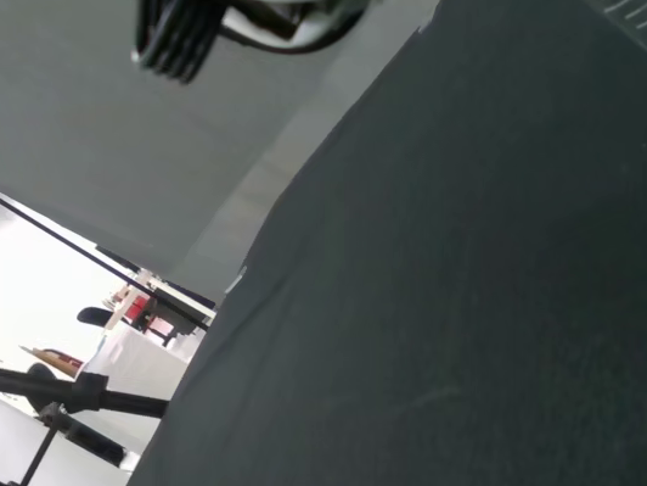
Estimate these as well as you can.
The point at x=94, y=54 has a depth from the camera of 1.78 m.
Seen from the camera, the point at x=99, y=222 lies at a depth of 2.19 m.
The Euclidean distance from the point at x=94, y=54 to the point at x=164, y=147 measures 0.30 m.
